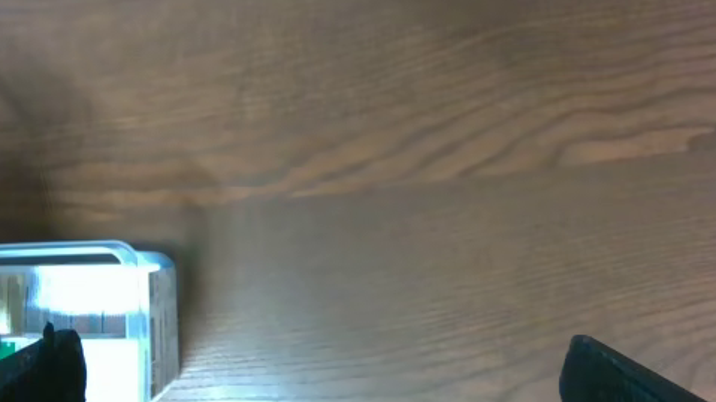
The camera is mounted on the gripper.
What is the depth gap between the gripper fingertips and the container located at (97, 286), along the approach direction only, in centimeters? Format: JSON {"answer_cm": 24.1}
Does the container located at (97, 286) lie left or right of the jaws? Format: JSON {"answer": "left"}
